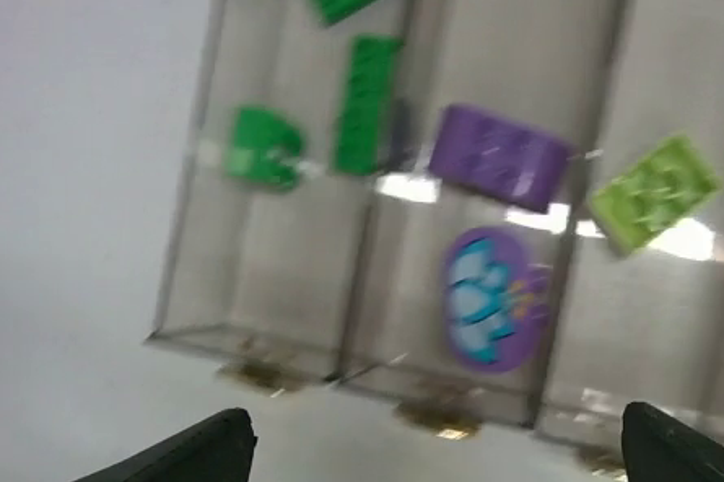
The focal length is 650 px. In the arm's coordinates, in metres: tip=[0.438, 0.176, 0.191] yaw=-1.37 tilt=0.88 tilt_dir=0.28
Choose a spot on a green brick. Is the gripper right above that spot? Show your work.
Green brick: at (375, 54)
Spot straight below the gripper: (485, 376)
Gap right in the image ≈ -0.047 m
Gap up in the image ≈ 0.149 m
Image right, in the arm's axes = (cos(yaw), sin(yaw)) = (cos(-1.37), sin(-1.37)) = (0.199, -0.980)
Image up, in the arm's axes = (-sin(yaw), cos(yaw)) = (0.980, 0.199)
Move = gap right × image right + gap up × image up = -0.047 × (0.199, -0.980) + 0.149 × (0.980, 0.199) = (0.137, 0.076) m
New position = tip + move = (0.438, 0.176) + (0.137, 0.076) = (0.575, 0.252) m
Distance to move = √(0.137² + 0.076²) = 0.157 m
Lined up (within 0.02 m)? 0.157 ≥ 0.02, so no
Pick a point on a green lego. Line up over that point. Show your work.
Green lego: at (645, 201)
Spot straight below the gripper: (485, 376)
Gap right in the image ≈ 0.072 m
Gap up in the image ≈ 0.076 m
Image right, in the arm's axes = (cos(yaw), sin(yaw)) = (cos(-1.37), sin(-1.37)) = (0.199, -0.980)
Image up, in the arm's axes = (-sin(yaw), cos(yaw)) = (0.980, 0.199)
Move = gap right × image right + gap up × image up = 0.072 × (0.199, -0.980) + 0.076 × (0.980, 0.199) = (0.089, -0.055) m
New position = tip + move = (0.438, 0.176) + (0.089, -0.055) = (0.527, 0.121) m
Distance to move = √(0.089² + (-0.055)²) = 0.105 m
Lined up to begin with (within 0.02 m)? 0.105 ≥ 0.02, so no
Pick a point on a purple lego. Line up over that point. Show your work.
Purple lego: at (511, 162)
Spot straight below the gripper: (485, 376)
Gap right in the image ≈ 0.014 m
Gap up in the image ≈ 0.095 m
Image right, in the arm's axes = (cos(yaw), sin(yaw)) = (cos(-1.37), sin(-1.37)) = (0.199, -0.980)
Image up, in the arm's axes = (-sin(yaw), cos(yaw)) = (0.980, 0.199)
Move = gap right × image right + gap up × image up = 0.014 × (0.199, -0.980) + 0.095 × (0.980, 0.199) = (0.096, 0.005) m
New position = tip + move = (0.438, 0.176) + (0.096, 0.005) = (0.534, 0.181) m
Distance to move = √(0.096² + 0.005²) = 0.096 m
Lined up to begin with (within 0.02 m)? 0.096 ≥ 0.02, so no
